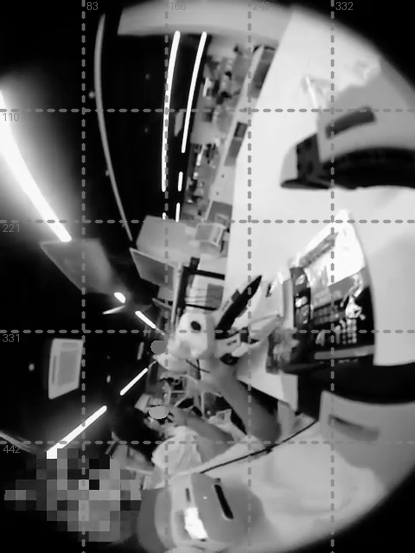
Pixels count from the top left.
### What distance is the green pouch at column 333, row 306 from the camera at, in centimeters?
~14 cm

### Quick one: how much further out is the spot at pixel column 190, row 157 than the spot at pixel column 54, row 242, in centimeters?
~377 cm

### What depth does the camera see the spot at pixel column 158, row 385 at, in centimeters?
~471 cm

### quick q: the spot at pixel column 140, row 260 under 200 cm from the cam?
yes

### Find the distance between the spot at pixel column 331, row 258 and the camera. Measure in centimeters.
~15 cm

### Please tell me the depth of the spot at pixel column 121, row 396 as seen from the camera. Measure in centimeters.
~409 cm

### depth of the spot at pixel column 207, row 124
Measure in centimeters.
~363 cm

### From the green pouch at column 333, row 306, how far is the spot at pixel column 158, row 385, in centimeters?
~585 cm

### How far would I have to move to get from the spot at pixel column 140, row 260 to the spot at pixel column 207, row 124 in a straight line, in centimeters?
~497 cm

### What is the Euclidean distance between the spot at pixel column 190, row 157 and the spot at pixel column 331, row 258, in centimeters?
~545 cm

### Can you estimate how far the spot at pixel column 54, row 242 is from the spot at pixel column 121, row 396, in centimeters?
~542 cm

